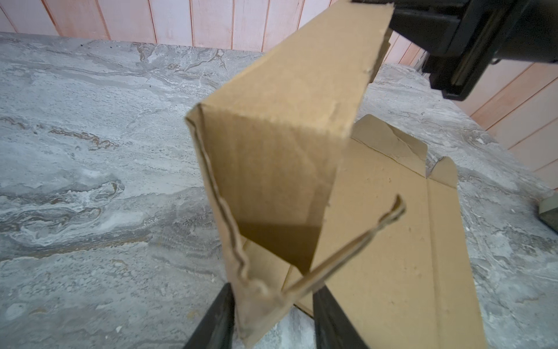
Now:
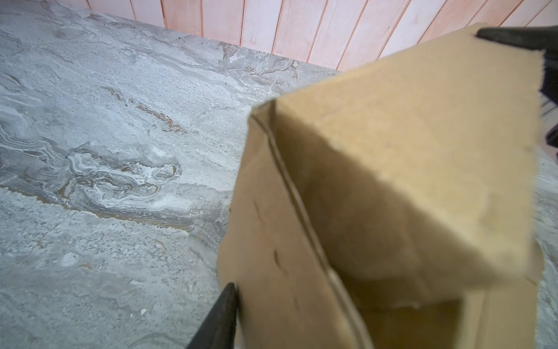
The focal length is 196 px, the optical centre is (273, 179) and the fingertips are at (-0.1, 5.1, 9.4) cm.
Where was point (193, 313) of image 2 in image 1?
[171, 311]
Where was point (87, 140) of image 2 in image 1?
out of view
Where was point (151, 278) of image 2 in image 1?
[119, 296]
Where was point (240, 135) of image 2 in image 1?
[179, 135]
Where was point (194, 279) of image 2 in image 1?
[165, 282]
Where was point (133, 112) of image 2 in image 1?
[47, 138]
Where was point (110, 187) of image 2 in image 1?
[43, 224]
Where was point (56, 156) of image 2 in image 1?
out of view
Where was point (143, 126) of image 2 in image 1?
[64, 150]
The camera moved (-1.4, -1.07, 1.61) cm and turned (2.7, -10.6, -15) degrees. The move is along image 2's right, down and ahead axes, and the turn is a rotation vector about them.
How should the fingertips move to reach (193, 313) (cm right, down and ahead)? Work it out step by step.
Match in image 1: (171, 311)
Lens distortion: small
Corrected for the turn = (171, 311) rotated by (-2.7, 10.6, 15) degrees = (182, 287)
Disparity in y = 287 - 313 = -26 px
Pixels from centre = 287 - 179 = 108 px
Depth = (focal length × move down - pixels from centre × move ahead) / disparity = (196 × (-1.07) - 108 × 1.61) / (-26) = (-209.72 - 173.88) / (-26) = -383.6 / (-26) = 14.8 cm
Right of the camera ≈ -6.0 cm
Down from the camera ≈ 9.4 cm
From the fingertips = (right, down, depth) - fingertips = (-6.0, 9.4, 14.8) - (-0.1, 5.1, 9.4) = (-5.9, 4.3, 5.4) cm
Between the fingers? no
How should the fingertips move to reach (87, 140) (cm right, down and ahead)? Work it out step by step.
Match in image 1: out of view, so can't triangulate
Depth by eye ≈ 20.7 cm
Right of the camera ≈ -19.7 cm
Down from the camera ≈ -3.9 cm
From the fingertips = (right, down, depth) - fingertips = (-19.7, -3.9, 20.7) - (-0.1, 5.1, 9.4) = (-19.6, -9.0, 11.3) cm
Between the fingers? no
